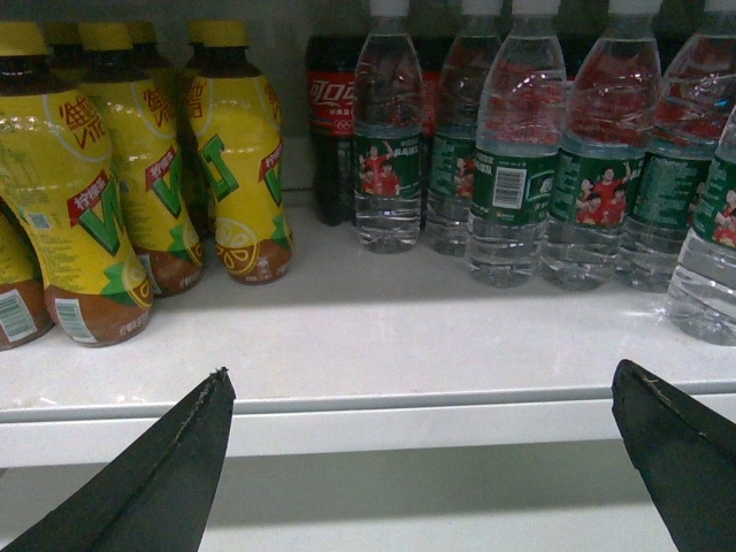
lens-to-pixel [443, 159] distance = 0.42 m
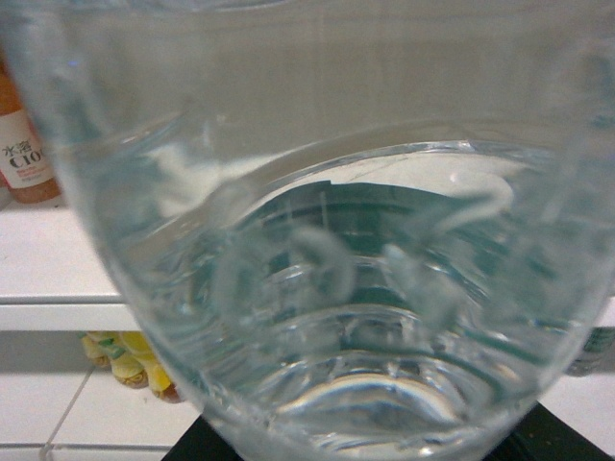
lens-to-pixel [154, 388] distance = 0.54 m
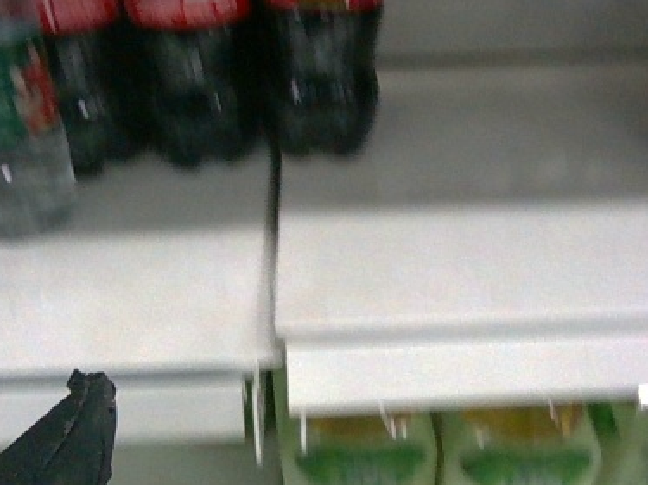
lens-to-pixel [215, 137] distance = 0.45 m
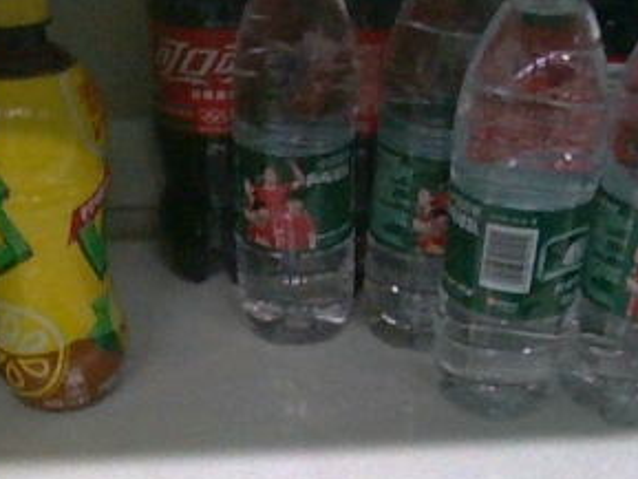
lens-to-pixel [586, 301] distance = 0.42 m
